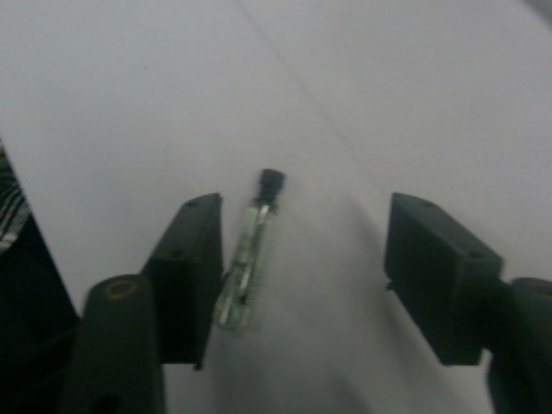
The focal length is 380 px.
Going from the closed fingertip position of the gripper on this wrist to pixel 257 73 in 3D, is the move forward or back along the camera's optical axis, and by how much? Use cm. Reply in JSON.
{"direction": "forward", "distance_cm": 2.5}

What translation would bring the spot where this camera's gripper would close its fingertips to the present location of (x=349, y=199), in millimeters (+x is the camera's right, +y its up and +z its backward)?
(17, 9, -12)

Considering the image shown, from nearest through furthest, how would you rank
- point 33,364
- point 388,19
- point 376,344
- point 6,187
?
1. point 33,364
2. point 376,344
3. point 388,19
4. point 6,187

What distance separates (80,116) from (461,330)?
0.144 m

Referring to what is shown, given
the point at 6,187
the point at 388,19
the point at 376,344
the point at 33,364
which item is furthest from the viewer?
the point at 6,187

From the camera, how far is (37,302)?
0.176 m

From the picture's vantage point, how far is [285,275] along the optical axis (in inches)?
4.79

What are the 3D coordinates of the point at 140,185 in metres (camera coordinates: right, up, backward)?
(-0.049, 0.008, -0.134)

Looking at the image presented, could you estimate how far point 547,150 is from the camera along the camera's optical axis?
121 millimetres

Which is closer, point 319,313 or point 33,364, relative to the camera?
point 33,364

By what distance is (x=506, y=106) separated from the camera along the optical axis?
0.411 ft

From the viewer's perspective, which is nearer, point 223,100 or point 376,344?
point 376,344

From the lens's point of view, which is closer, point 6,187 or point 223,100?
point 223,100

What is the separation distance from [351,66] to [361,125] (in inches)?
0.90

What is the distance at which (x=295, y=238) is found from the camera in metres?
0.124

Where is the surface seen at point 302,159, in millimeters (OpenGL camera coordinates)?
(9, 16, -129)

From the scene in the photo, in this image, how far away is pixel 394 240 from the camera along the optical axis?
0.305 ft

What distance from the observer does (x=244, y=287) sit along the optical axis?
0.118 metres

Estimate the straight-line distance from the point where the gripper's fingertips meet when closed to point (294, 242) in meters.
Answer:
0.012

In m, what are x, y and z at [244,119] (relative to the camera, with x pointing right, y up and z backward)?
(-0.011, 0.031, -0.135)

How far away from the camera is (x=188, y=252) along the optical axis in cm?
7.1

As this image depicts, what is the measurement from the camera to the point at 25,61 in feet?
0.494

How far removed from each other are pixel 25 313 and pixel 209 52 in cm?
14.4

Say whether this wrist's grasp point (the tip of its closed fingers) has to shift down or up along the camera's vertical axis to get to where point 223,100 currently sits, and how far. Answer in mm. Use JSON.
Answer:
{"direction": "up", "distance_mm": 45}

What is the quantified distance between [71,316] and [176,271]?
145mm

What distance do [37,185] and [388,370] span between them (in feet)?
0.454
